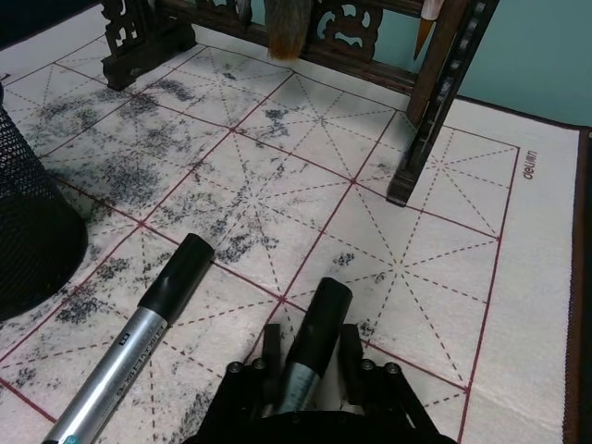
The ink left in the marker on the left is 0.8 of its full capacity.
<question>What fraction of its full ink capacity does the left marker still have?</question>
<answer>The left marker still has 0.8 of its full ink capacity.</answer>
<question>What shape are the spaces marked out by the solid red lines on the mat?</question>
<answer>They are squares laid out in a grid.</answer>
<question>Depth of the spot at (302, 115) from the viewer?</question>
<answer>It's roughly 0.295 metres from the lens.</answer>
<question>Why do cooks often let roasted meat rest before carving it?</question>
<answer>Resting lets the juices settle back through the meat, so less runs out when it is cut.</answer>
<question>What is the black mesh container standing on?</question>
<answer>The stained felt mat</answer>
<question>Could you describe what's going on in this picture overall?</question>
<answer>A pale felt mat printed with red grid lines and dashed guides lies on a surface, covered in dark ink stains in many places. Two silver and black markers rest on it, one of them between the dark gripper fingers at the bottom edge. A carved dark wooden stand with hanging brushes is at the back, and a black mesh container is at the left.</answer>
